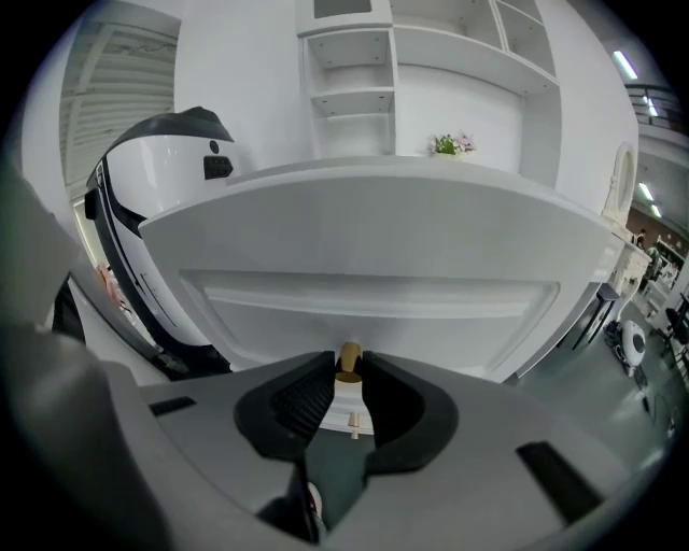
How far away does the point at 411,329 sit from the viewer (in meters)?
0.107

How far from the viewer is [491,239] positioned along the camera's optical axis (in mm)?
71

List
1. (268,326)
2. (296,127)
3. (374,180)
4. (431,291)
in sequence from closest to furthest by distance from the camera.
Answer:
(374,180), (431,291), (268,326), (296,127)

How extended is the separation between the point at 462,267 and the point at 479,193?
4.1cm

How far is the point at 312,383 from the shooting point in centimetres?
8.0

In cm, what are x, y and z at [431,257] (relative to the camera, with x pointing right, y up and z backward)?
(4.5, 0.9, -8.2)

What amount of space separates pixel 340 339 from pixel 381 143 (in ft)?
2.566

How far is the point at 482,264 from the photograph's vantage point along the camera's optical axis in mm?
80

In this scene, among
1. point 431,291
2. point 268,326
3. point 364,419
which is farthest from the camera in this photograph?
point 364,419

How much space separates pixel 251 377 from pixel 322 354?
1.78 inches

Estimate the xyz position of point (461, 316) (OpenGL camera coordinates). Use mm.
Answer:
(80, -30, -100)

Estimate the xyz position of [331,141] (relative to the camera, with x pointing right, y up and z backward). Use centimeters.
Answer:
(-7.3, 57.4, -58.3)

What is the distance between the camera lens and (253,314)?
0.350ft

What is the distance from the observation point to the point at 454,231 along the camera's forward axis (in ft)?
0.238

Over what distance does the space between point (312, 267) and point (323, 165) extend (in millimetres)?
144

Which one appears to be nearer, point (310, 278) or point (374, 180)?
point (374, 180)

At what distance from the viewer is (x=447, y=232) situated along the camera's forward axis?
7.4 cm

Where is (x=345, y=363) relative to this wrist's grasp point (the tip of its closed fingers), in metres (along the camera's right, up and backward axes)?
(0.005, -0.008, 0.002)

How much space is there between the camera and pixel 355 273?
93 mm

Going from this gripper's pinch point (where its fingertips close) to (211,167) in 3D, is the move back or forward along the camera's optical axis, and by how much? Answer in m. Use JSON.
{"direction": "forward", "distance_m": 0.280}

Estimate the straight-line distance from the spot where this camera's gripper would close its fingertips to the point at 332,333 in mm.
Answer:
14

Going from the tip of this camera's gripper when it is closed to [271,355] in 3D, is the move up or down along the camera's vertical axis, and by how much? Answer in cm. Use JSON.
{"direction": "down", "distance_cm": 2.6}

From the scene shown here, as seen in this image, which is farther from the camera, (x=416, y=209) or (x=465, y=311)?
(x=465, y=311)

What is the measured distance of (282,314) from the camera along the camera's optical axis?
0.374ft

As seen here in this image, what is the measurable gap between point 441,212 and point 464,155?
27.58 inches

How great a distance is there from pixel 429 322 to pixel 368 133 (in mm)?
786

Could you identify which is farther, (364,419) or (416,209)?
(364,419)
